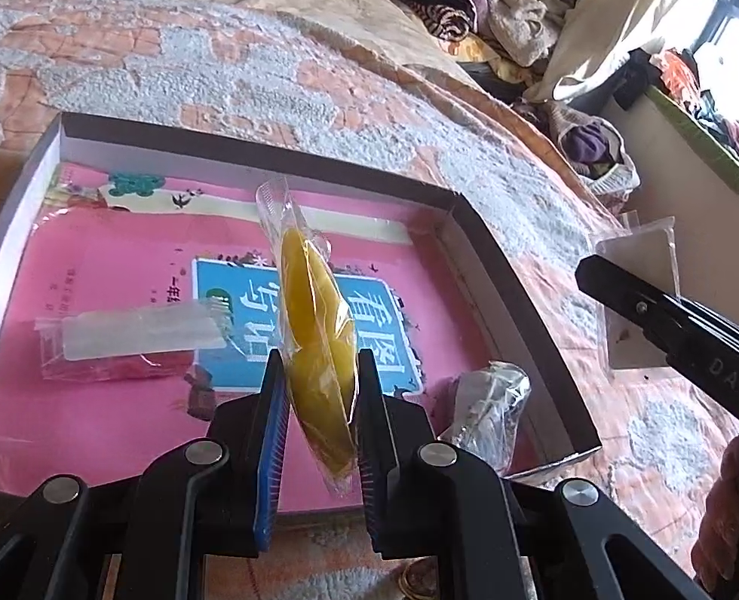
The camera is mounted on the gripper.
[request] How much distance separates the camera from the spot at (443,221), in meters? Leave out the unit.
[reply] 0.37
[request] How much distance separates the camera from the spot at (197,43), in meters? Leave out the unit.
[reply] 0.45
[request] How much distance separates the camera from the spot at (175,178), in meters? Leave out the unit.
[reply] 0.28
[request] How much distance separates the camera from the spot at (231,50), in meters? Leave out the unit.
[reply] 0.48
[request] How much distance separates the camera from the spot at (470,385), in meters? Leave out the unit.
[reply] 0.25
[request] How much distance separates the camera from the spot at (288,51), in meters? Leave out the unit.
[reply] 0.55
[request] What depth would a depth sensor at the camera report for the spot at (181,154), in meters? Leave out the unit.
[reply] 0.27
